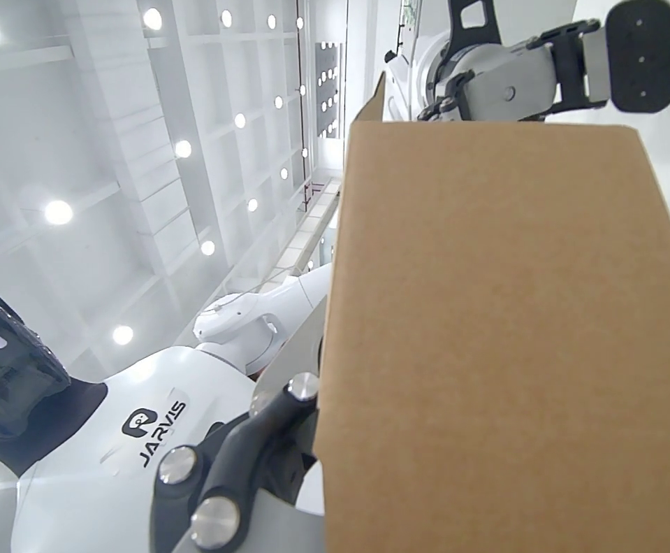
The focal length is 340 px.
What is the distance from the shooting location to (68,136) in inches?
155.45

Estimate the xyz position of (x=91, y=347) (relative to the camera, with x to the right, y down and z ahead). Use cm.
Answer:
(-304.2, 88.1, 413.1)

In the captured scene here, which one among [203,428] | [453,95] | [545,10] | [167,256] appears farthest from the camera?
[167,256]

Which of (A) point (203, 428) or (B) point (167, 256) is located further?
(B) point (167, 256)

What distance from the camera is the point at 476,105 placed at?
0.669 ft

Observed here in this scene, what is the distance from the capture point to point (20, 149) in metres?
3.545

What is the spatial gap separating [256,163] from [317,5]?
3.412 m

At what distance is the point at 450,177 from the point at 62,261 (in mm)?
5069

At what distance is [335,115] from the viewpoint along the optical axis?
718.0cm

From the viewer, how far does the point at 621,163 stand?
65mm

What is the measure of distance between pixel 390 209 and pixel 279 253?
7.120 metres

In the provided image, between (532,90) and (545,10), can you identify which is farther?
(545,10)

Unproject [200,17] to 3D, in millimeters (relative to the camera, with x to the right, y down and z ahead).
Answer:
(-1922, -3668, 4730)

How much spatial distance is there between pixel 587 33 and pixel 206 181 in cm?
571.5

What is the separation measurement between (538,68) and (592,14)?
316 mm

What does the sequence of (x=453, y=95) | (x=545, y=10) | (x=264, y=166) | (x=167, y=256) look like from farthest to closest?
(x=264, y=166)
(x=167, y=256)
(x=545, y=10)
(x=453, y=95)

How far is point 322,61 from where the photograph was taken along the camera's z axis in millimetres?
6910

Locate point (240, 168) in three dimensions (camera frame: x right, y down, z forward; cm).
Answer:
(-170.5, -193.2, 608.9)

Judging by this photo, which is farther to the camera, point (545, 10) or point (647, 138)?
point (545, 10)

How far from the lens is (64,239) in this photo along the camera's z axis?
396.9 cm

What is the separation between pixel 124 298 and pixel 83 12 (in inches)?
132.25

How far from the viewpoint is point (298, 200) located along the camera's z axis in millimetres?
7560

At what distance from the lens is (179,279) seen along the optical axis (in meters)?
5.234
